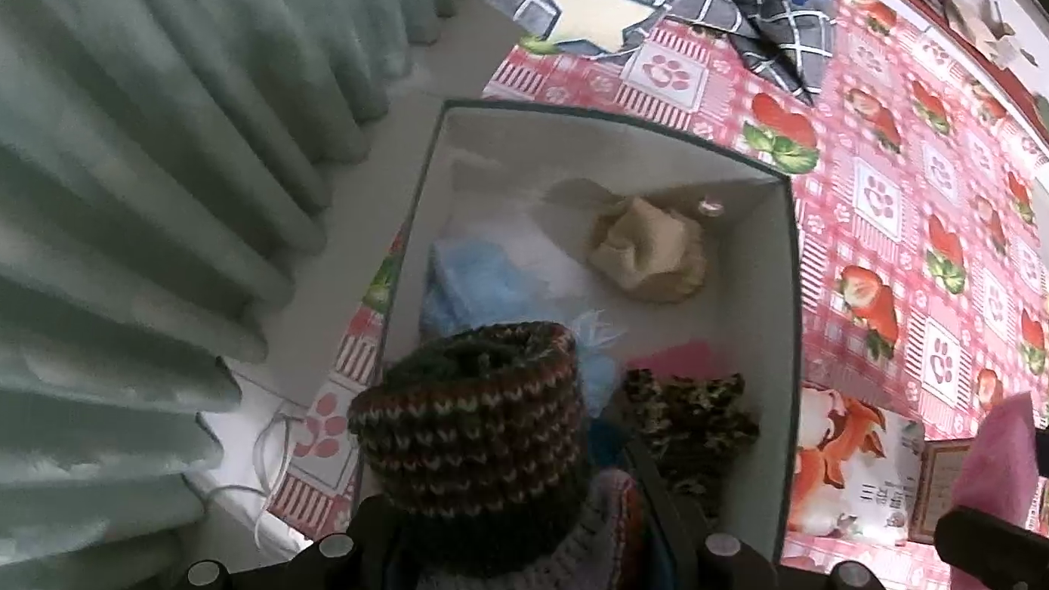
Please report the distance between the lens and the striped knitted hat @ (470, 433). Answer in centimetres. around 7.0 cm
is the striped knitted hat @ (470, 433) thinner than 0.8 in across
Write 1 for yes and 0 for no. 0
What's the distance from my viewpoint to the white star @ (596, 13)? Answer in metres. around 0.339 m
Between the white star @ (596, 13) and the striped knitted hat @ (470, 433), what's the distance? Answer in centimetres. around 41.5 cm
